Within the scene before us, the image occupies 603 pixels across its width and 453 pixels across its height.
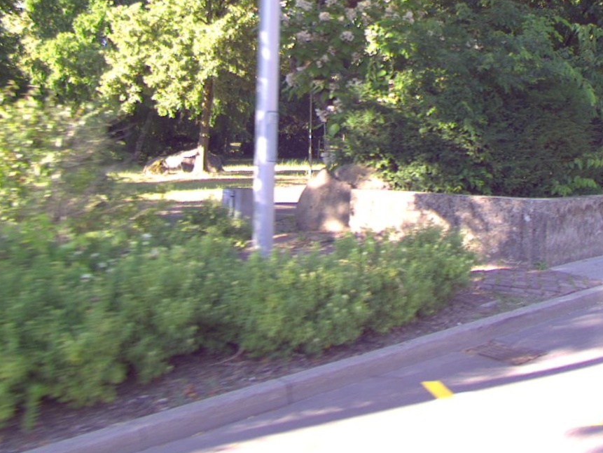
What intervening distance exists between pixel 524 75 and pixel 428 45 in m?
1.44

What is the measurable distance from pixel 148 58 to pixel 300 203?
1328 cm

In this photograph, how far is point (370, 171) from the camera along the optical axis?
10.3 meters

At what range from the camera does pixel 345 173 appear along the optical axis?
1033 centimetres

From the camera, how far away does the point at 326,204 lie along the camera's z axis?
10.1 meters

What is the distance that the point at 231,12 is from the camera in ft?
71.6

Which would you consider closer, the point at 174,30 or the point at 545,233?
the point at 545,233

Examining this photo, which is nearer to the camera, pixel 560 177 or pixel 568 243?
pixel 568 243

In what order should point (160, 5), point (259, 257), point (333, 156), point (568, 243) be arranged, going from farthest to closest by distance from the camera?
point (160, 5) > point (333, 156) > point (568, 243) > point (259, 257)

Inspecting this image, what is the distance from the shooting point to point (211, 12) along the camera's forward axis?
24.2m

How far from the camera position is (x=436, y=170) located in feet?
32.2

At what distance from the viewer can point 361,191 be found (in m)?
9.08

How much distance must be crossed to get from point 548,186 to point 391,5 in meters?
4.03

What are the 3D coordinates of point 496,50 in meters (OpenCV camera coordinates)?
(2.78, -2.42, 9.68)

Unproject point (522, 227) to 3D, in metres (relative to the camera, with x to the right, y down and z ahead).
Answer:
(2.71, 0.01, 8.47)

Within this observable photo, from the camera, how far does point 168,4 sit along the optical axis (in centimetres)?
2386

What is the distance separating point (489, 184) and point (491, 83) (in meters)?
1.39

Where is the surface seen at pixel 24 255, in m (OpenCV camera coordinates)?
(-1.84, 0.18, 4.73)

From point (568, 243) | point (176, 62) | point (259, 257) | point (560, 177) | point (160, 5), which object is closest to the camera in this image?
point (259, 257)

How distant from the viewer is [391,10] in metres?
12.1

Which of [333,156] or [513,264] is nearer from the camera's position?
[513,264]

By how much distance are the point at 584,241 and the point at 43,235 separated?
6.90 metres

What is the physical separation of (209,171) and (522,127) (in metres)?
16.3
